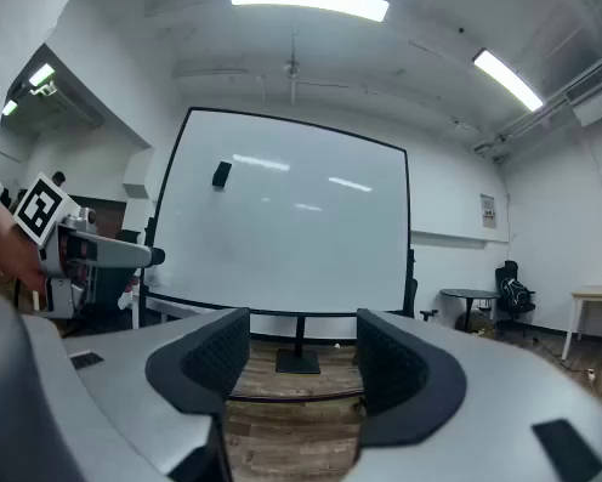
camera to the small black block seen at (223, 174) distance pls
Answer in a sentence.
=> From where the picture was taken, the small black block seen at (223, 174) is about 73.5 cm away.
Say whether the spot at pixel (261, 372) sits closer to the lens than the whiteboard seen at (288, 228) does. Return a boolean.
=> False
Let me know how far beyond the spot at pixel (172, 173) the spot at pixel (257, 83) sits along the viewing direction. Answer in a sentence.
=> The additional distance from the camera to the spot at pixel (257, 83), beyond the spot at pixel (172, 173), is 121.9 cm.
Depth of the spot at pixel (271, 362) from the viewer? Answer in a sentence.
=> The camera sees the spot at pixel (271, 362) at a depth of 171.5 cm.
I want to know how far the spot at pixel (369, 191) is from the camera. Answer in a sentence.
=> The depth of the spot at pixel (369, 191) is 87.5 cm.
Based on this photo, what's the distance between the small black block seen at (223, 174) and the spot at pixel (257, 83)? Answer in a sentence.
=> The real-world distance between the small black block seen at (223, 174) and the spot at pixel (257, 83) is approximately 221.3 cm.
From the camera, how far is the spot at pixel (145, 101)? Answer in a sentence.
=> As far as I can tell, the spot at pixel (145, 101) is 143.3 cm from the camera.
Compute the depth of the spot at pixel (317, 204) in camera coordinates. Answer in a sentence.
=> The range from the camera to the spot at pixel (317, 204) is 82.4 cm.
